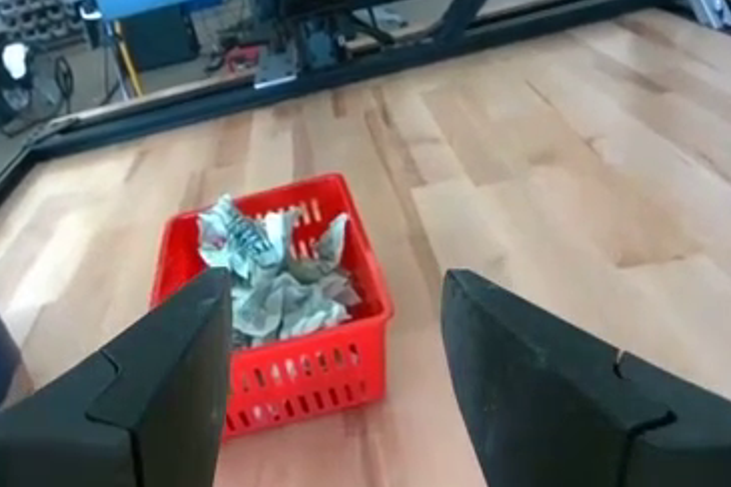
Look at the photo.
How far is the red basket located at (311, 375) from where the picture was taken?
252 millimetres
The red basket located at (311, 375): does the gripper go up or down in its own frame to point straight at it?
down
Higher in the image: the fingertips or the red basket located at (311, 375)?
the fingertips
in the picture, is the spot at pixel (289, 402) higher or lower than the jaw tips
lower
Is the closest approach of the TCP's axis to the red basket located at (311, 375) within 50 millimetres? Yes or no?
no
